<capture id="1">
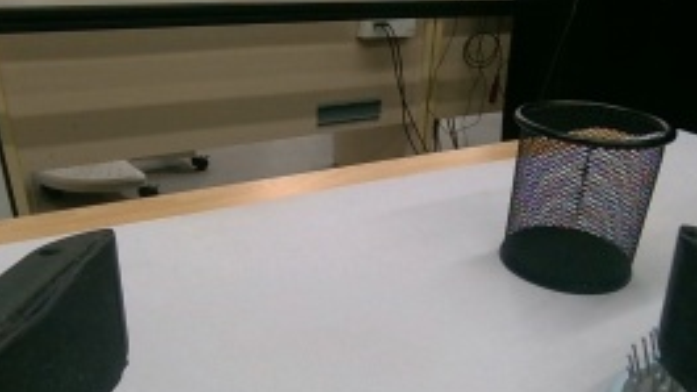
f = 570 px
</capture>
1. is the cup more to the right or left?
right
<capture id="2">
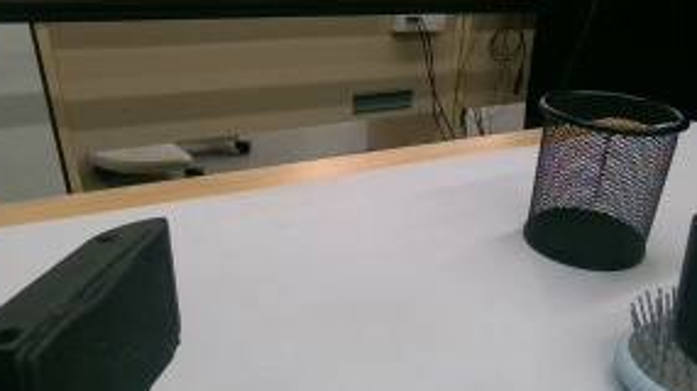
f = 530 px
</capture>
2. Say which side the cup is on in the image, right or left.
right
